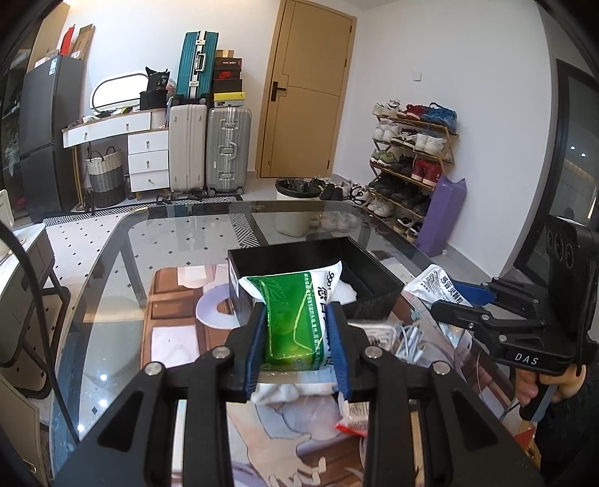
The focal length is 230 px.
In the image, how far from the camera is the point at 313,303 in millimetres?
123

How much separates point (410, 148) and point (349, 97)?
128.4 centimetres

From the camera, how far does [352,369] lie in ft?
0.236

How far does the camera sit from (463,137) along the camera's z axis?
1.162m

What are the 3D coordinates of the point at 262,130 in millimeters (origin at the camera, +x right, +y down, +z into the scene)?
(-367, -1206, 2097)

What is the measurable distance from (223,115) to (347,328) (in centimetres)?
181.8

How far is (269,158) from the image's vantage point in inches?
90.78

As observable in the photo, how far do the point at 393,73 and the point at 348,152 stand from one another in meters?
1.047

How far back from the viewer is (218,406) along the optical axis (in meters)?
0.053

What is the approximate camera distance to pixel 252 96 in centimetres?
185.6

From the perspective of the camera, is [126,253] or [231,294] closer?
[231,294]

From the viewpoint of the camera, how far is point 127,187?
1522mm

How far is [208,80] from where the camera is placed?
1312mm

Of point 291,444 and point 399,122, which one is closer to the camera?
point 291,444

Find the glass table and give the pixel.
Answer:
(169,240)

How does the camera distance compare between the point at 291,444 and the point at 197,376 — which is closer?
the point at 197,376

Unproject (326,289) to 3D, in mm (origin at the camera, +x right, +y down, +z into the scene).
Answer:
(16, 24, 131)

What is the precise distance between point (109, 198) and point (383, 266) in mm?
2029

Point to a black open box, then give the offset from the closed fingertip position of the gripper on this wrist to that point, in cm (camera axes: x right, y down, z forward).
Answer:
(378, 277), offset (10.3, 0.2, 15.1)
